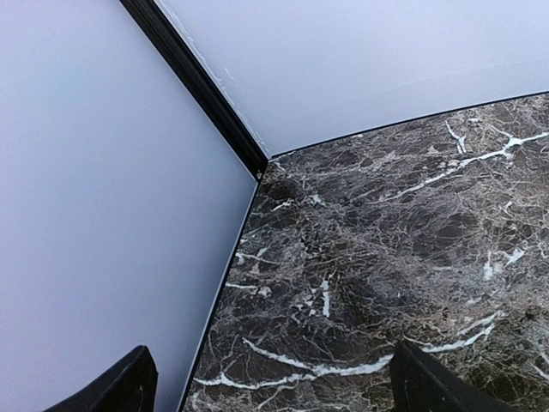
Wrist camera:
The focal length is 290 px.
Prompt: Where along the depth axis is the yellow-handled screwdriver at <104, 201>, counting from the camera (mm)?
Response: I don't see a yellow-handled screwdriver.

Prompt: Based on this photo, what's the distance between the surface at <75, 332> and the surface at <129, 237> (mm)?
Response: Taking depth into account, the surface at <75, 332> and the surface at <129, 237> are 120 mm apart.

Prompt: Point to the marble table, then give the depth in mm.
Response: <385, 258>, 256 mm

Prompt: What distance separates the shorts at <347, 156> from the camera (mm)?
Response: I'd need a view that shows the shorts, and this one doesn't.

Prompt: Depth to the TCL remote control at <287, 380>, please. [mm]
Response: I'd need a view that shows the TCL remote control, and this one doesn't.

